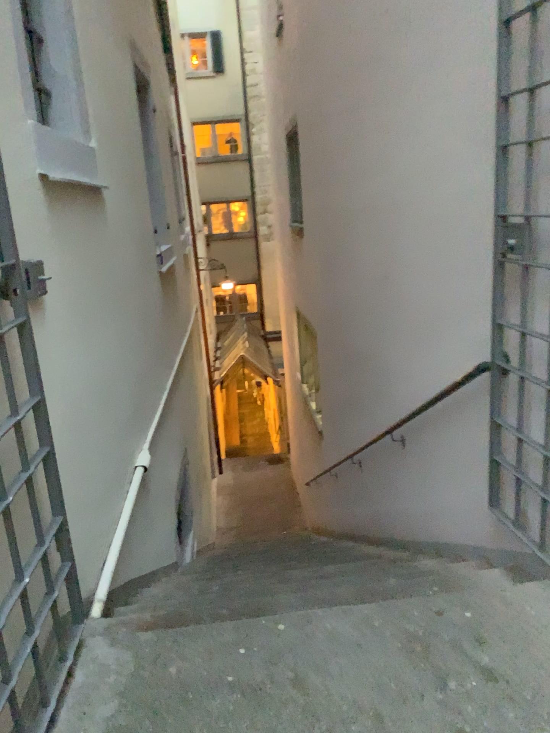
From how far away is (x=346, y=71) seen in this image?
4125 mm

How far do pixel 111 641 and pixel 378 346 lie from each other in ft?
9.28

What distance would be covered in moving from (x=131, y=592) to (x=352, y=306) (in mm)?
2763

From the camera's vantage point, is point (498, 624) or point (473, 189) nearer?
point (498, 624)

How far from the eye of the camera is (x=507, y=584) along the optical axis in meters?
1.98

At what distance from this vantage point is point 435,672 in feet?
5.32

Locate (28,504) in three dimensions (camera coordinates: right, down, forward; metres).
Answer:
(-0.64, 0.38, 1.57)

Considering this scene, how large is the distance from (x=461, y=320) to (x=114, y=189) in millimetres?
2090

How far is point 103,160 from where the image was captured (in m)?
3.30

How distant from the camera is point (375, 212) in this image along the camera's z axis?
3875mm

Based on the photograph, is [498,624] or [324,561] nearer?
[498,624]

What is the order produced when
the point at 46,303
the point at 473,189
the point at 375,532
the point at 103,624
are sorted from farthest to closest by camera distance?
1. the point at 375,532
2. the point at 473,189
3. the point at 46,303
4. the point at 103,624

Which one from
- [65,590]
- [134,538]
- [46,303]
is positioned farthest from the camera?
[134,538]

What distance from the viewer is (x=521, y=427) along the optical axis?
217 centimetres

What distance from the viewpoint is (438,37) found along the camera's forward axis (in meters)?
2.59

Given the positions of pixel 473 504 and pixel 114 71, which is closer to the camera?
pixel 473 504

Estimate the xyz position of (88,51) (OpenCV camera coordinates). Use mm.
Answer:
(-997, -1656, 3240)

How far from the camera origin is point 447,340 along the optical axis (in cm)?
287

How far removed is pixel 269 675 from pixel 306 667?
106mm

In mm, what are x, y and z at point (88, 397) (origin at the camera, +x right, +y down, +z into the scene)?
(-779, 167, 2529)

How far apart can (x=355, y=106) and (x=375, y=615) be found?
330 cm

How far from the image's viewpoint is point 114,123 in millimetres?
3664

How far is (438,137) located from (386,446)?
2.25 meters
